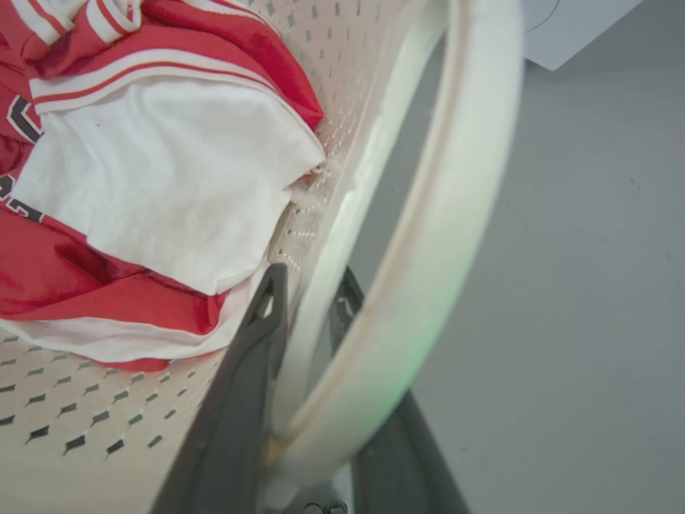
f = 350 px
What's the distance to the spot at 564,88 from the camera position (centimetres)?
about 48.0 cm
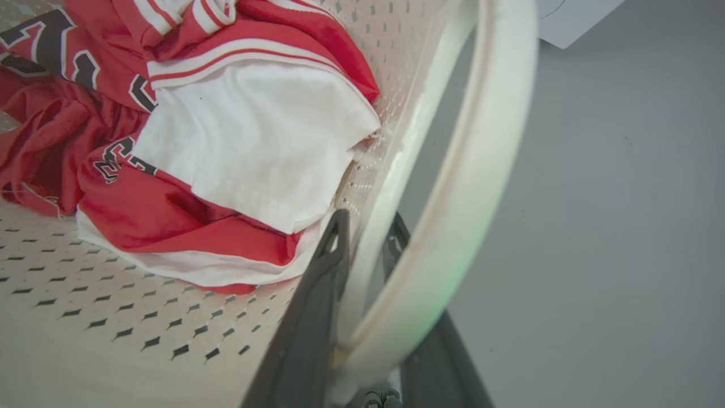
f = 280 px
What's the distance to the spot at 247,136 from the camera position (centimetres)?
about 18.9 cm
